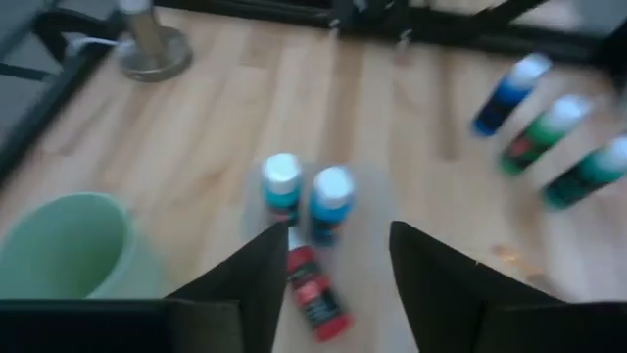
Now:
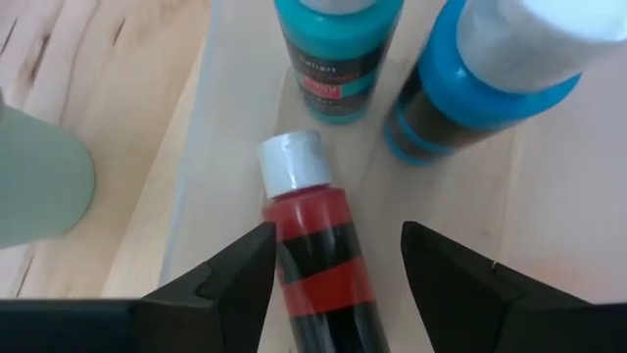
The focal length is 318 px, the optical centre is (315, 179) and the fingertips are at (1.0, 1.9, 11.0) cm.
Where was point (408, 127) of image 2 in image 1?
[315, 228]
